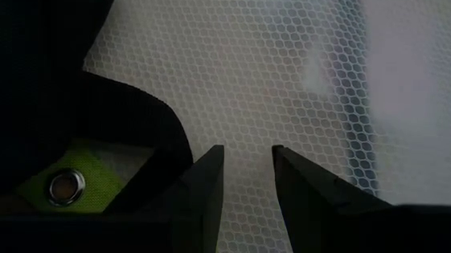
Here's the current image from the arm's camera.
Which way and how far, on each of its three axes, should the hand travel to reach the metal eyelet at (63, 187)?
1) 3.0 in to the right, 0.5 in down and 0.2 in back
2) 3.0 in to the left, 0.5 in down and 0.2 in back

2)

